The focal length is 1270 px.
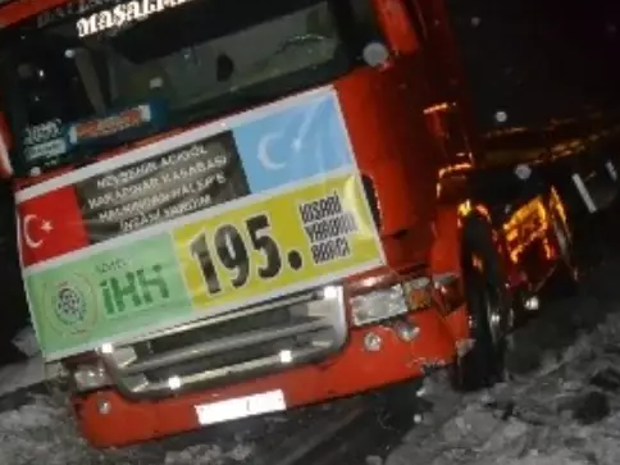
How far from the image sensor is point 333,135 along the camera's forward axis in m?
7.32

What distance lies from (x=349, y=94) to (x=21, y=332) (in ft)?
22.1

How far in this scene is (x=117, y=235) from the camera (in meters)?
7.65

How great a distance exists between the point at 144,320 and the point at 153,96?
1.36m

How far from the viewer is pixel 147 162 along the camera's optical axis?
754 cm

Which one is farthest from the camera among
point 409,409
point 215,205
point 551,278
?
point 551,278

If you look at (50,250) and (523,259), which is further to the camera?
(523,259)

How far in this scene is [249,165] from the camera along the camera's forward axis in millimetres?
7388

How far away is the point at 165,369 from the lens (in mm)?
7853

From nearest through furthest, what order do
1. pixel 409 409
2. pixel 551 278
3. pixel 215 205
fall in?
1. pixel 215 205
2. pixel 409 409
3. pixel 551 278

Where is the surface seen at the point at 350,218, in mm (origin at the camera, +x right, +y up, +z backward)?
(234, 80, -7301)

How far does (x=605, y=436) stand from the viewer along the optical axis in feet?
26.0

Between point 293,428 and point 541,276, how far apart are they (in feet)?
11.0

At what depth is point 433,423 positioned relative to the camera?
8598mm

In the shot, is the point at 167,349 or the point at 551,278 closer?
the point at 167,349

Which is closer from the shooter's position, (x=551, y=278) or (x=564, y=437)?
(x=564, y=437)

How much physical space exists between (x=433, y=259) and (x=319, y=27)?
5.23 ft

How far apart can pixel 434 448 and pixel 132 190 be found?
8.16 feet

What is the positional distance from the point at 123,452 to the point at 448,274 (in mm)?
2657

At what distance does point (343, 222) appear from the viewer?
24.0 ft

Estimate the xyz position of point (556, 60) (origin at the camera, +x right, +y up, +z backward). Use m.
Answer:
(2.88, 2.01, -14.72)

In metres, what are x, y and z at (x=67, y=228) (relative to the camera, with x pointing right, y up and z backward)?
(-1.47, 0.02, -7.80)

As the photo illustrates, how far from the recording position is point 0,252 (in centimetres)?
1295
